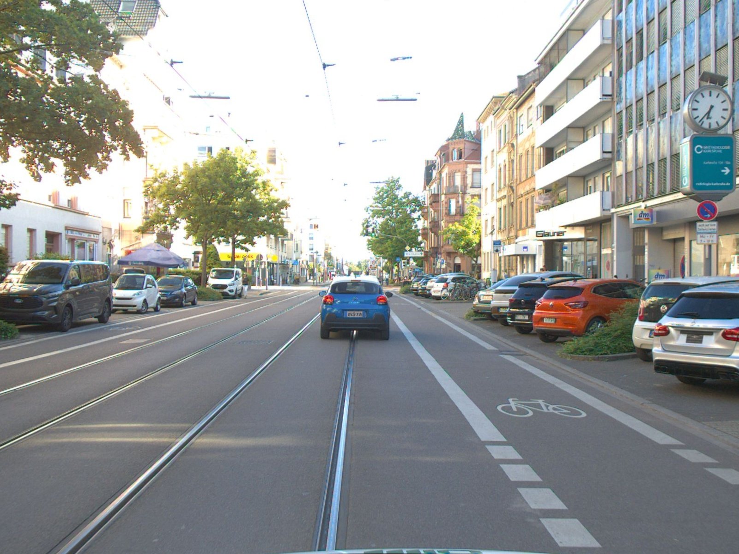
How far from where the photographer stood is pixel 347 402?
9323mm

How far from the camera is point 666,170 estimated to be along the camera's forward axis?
3067 centimetres

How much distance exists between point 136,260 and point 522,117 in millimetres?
30790

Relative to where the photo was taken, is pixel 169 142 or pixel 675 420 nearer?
pixel 675 420

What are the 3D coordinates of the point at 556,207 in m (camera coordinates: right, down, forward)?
(11.46, -4.02, 45.37)

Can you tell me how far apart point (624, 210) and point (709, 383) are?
26.1 metres

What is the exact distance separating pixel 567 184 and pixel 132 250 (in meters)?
30.6

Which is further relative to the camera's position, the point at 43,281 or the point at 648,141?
the point at 648,141

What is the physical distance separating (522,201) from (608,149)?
67.3ft

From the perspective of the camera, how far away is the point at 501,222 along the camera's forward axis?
2614 inches

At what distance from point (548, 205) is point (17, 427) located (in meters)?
43.6

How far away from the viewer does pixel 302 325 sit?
22.9 metres

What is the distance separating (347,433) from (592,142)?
34.2 metres

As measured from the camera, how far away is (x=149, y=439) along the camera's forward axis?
6969mm

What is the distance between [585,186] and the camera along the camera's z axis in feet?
143

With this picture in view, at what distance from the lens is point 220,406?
882 centimetres

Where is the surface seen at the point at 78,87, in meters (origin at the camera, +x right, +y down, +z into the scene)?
(-6.90, -4.29, 17.80)

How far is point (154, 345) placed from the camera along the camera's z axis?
658 inches

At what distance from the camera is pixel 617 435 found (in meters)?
7.37

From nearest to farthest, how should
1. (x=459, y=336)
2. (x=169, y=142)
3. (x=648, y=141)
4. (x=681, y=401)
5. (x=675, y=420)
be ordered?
(x=675, y=420)
(x=681, y=401)
(x=459, y=336)
(x=648, y=141)
(x=169, y=142)

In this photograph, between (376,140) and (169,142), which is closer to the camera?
(376,140)

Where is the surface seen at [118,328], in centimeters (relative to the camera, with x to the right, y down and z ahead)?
(-760, 147, 2274)

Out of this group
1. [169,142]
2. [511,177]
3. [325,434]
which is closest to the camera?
[325,434]
